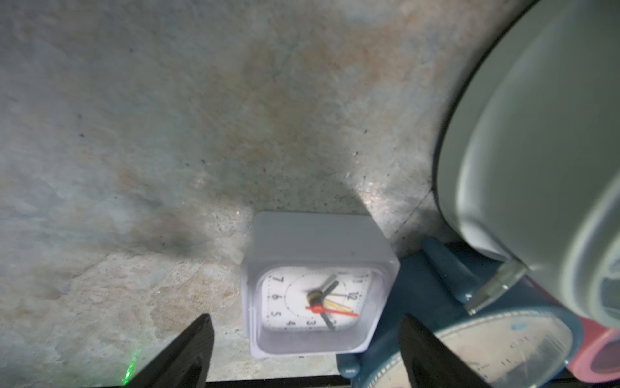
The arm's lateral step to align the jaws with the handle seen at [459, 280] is 6.8 centimeters right.
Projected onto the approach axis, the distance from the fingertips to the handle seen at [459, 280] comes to 0.8 centimeters.
